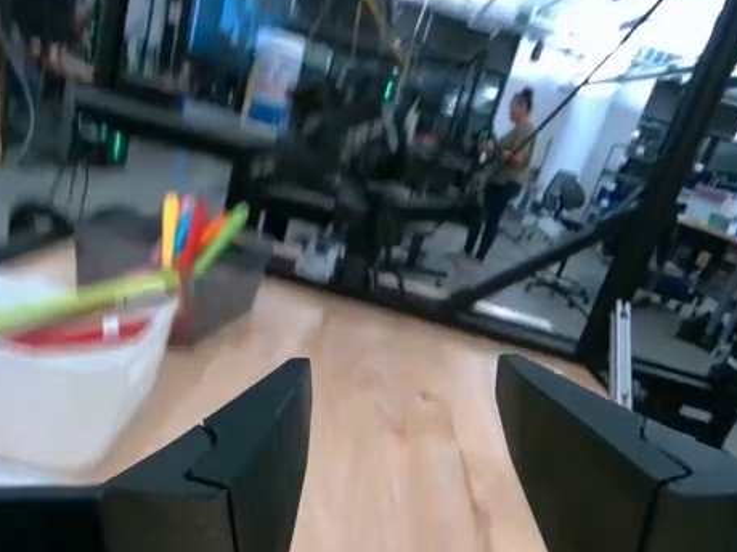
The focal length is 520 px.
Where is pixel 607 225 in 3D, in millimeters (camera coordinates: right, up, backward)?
(318, 67, -701)

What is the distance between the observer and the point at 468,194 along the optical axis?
0.86m

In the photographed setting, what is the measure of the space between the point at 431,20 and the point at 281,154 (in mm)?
4219

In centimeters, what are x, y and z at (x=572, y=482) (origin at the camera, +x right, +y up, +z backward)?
(3.0, -3.0, -7.7)

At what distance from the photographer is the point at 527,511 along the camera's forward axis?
397 mm

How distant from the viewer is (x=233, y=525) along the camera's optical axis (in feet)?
0.20

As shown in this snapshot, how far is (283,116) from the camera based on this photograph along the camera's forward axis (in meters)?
1.17

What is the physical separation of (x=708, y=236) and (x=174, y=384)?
200.19 inches

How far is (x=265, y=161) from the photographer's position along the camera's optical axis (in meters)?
0.61

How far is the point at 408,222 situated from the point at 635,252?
12.36 inches

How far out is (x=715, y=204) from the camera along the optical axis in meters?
4.47

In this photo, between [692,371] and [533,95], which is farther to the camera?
[533,95]

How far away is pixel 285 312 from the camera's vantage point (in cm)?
63.2

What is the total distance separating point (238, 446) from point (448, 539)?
12.67 inches

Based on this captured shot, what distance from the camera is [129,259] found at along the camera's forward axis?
1.498 feet

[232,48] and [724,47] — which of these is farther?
[232,48]

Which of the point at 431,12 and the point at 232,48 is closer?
the point at 232,48

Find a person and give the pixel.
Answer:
[509,142]
